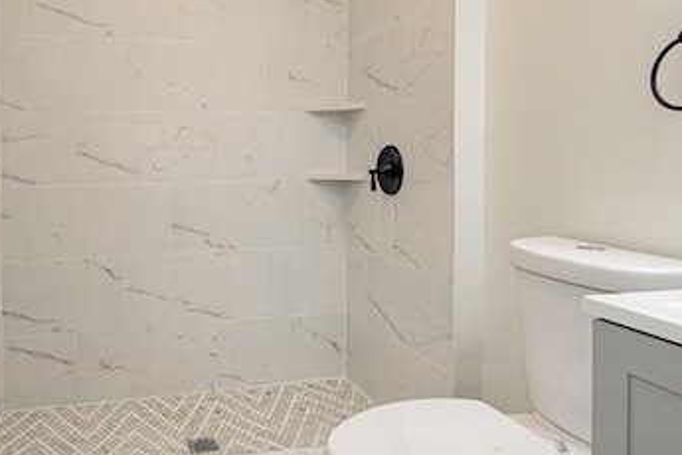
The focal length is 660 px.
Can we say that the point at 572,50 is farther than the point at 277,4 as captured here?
No

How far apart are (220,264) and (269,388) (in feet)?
1.89

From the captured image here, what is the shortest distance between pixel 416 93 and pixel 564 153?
65 cm

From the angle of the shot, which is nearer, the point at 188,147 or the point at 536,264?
the point at 536,264

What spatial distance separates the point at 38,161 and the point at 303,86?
1140mm

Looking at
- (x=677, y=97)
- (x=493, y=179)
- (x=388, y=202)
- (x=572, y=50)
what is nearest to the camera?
(x=677, y=97)

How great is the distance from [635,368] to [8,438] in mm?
2097

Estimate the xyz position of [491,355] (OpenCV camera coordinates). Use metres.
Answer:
(0.45, 0.39, 2.11)

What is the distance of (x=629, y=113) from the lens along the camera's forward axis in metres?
1.60

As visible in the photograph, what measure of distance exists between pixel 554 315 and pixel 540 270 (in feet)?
0.33

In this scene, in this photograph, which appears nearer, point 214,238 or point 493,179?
point 493,179

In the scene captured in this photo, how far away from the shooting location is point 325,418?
2.55 meters

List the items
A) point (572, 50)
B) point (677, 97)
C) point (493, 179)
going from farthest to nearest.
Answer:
point (493, 179) → point (572, 50) → point (677, 97)

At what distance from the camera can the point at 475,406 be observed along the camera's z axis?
5.29 ft

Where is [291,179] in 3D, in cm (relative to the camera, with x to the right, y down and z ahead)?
(-22, -21, 283)

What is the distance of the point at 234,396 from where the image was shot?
8.99 ft

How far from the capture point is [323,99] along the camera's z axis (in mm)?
2855

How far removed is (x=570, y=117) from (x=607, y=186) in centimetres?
22

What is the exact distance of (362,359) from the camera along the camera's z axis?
9.16ft

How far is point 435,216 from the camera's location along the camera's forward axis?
7.18 feet

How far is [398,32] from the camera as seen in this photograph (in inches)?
94.8

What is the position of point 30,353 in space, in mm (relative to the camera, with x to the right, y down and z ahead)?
(-1232, 498, 2494)

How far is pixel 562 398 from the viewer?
1528mm
